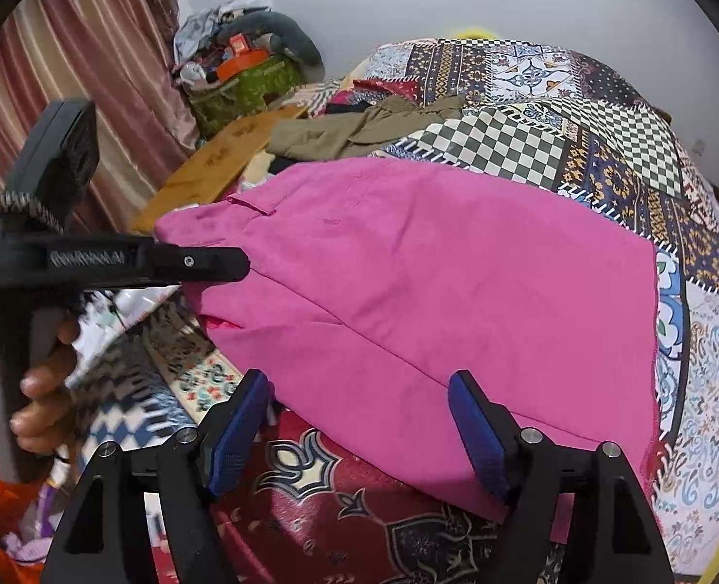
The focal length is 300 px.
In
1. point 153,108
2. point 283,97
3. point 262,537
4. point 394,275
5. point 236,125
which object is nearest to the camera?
point 262,537

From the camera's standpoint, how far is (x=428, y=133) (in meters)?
0.28

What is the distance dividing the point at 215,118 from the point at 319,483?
188.7 centimetres

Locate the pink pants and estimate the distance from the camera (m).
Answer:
[438, 295], 0.137 m

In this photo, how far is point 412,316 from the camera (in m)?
0.13

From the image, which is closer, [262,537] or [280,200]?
[262,537]

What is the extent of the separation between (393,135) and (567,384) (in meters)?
0.39

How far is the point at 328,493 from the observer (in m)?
0.09

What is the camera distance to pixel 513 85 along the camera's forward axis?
17.95 inches

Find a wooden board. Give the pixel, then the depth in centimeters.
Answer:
[220, 164], 64.2 centimeters

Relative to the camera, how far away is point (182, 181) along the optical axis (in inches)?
26.11

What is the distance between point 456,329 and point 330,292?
0.204 feet

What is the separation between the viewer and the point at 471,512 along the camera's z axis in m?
0.07

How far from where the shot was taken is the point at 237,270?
0.16m

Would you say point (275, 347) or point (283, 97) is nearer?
point (275, 347)

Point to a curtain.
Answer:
(84, 76)

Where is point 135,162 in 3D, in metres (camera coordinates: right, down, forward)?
(-1.204, -0.712, 1.166)

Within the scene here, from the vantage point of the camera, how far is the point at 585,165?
238 millimetres

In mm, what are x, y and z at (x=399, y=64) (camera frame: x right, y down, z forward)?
(96, -537, 553)

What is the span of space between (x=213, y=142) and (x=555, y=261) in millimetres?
964

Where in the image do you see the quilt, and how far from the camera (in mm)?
(535, 144), 259 mm
